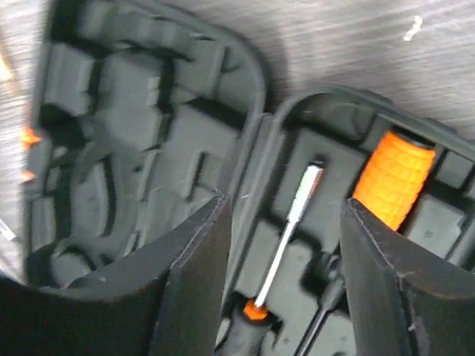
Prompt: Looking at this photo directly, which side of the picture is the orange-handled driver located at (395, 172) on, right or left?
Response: right

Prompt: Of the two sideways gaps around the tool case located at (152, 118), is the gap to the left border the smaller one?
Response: yes

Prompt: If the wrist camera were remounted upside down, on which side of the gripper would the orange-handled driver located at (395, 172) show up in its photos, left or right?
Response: left

